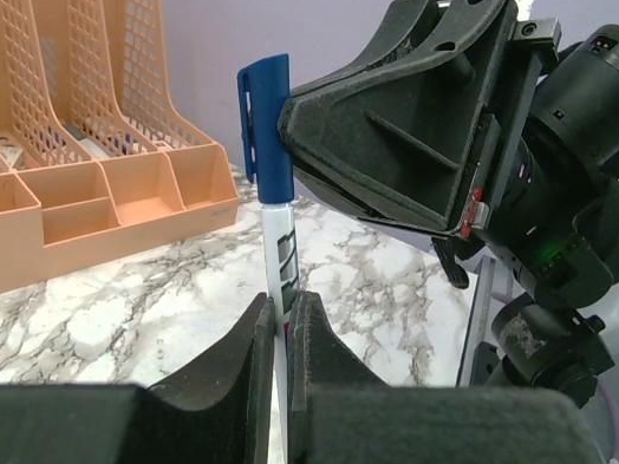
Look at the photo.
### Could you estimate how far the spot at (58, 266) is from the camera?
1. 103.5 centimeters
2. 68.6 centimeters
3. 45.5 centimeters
3

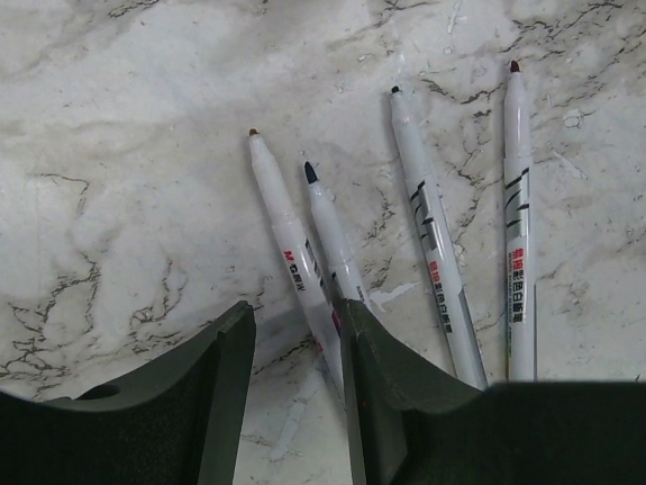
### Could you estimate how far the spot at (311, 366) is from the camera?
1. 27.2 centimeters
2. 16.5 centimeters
2

